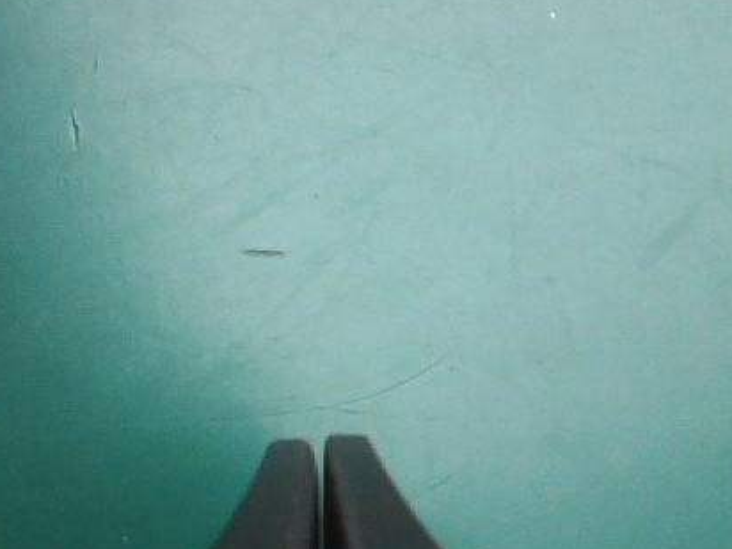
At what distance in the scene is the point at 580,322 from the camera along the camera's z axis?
208mm

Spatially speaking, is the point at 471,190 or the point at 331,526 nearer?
the point at 331,526

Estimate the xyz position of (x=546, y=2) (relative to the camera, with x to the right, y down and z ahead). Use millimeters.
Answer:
(43, -66, 216)

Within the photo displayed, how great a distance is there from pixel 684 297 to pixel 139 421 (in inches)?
5.10

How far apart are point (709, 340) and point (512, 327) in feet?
0.158

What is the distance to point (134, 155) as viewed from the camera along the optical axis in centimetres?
19.3

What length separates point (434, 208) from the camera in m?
0.205

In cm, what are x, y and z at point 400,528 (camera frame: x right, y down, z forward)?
(0.4, 2.6, 9.1)

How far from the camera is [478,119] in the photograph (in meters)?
0.210

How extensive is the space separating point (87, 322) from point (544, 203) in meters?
0.108

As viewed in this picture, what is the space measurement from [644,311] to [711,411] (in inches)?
1.09

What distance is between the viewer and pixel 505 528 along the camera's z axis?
0.199m

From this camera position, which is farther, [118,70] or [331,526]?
[118,70]

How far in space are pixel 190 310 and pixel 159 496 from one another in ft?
0.133

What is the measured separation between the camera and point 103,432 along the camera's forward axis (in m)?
0.185

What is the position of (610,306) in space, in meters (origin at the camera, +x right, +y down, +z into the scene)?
(0.057, 0.007, 0.210)

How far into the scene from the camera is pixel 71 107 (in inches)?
7.54

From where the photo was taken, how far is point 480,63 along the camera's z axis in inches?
8.32

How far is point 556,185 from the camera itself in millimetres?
211

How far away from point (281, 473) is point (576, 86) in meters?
0.145
